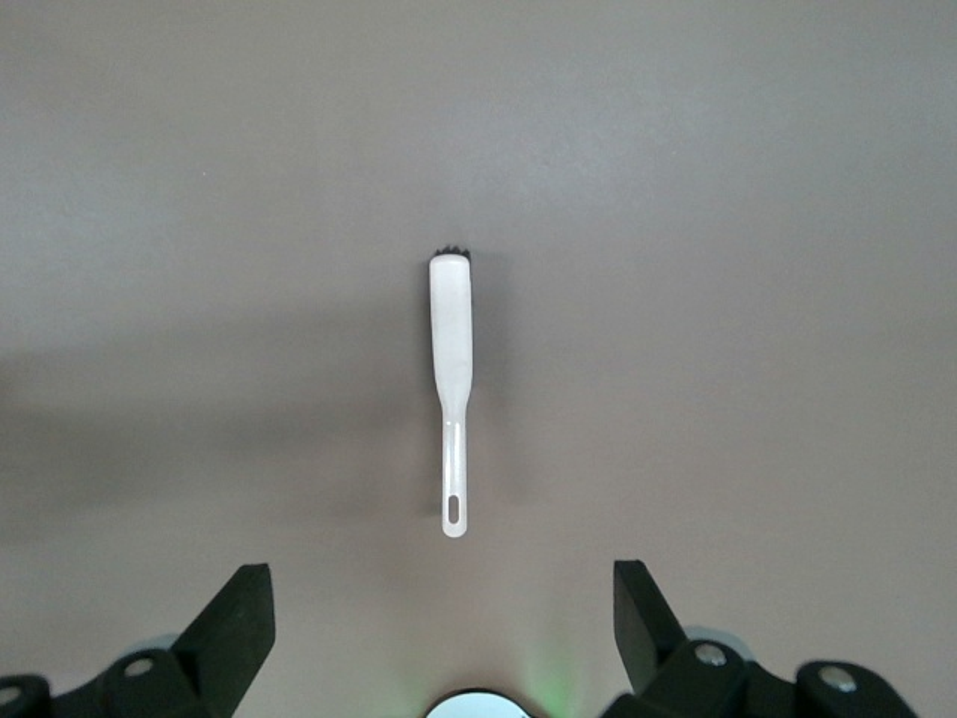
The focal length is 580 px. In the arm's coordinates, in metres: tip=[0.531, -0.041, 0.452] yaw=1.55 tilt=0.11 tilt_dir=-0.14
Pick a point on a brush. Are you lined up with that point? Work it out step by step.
Brush: at (450, 346)
Where the gripper would land: (473, 321)
Error right in the picture ≈ -0.022 m
Error up in the picture ≈ -0.019 m
Picture right, in the arm's axes = (cos(yaw), sin(yaw)) = (cos(1.55), sin(1.55)) = (0.021, 1.000)
Picture up, in the arm's axes = (-sin(yaw), cos(yaw)) = (-1.000, 0.021)
Move = error right × picture right + error up × picture up = -0.022 × (0.021, 1.000) + (-0.019) × (-1.000, 0.021) = (0.019, -0.022) m
Target = tip + move = (0.531, -0.041) + (0.019, -0.022) = (0.550, -0.063) m
Length of the move = √(0.019² + (-0.022)²) = 0.029 m
Lined up (within 0.02 m)? 0.029 ≥ 0.02, so no
